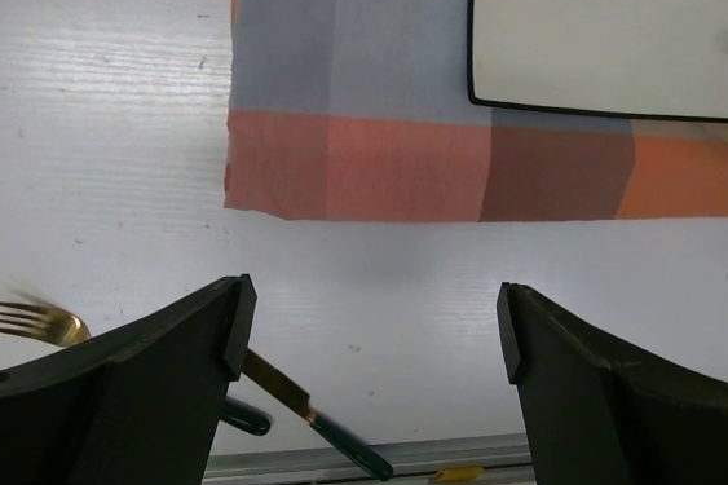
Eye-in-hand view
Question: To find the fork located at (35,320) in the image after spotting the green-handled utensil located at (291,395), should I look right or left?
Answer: left

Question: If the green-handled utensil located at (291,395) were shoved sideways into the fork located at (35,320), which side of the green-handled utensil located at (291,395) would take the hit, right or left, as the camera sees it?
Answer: left

